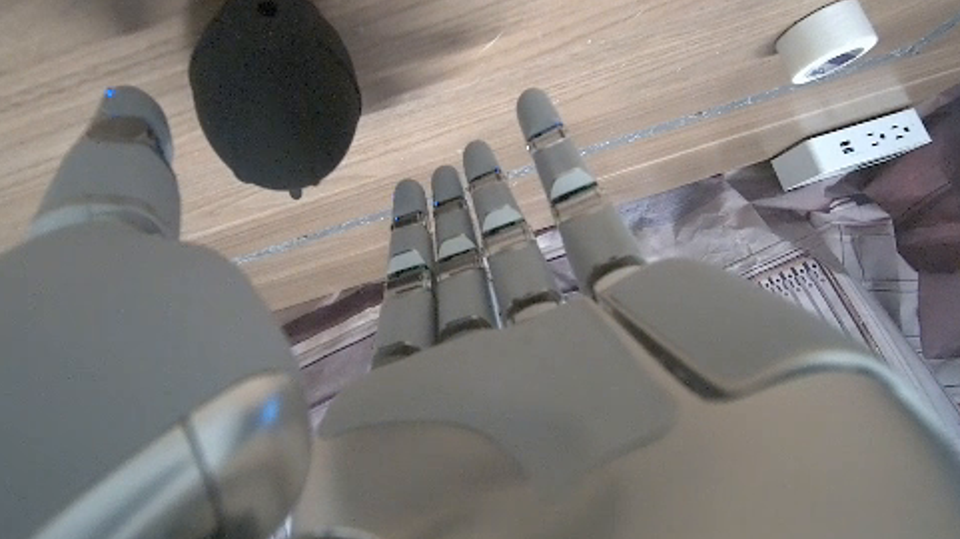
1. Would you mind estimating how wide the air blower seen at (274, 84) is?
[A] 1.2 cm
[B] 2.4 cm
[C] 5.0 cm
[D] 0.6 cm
[C]
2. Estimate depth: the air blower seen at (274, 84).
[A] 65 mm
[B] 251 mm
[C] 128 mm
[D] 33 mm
[C]
